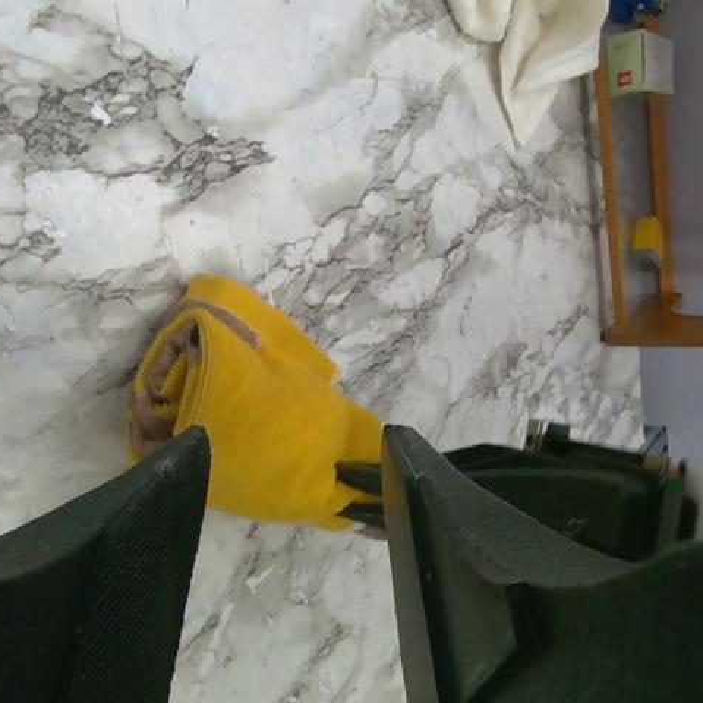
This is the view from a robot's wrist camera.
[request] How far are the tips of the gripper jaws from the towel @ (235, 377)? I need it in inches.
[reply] approximately 3.5 inches
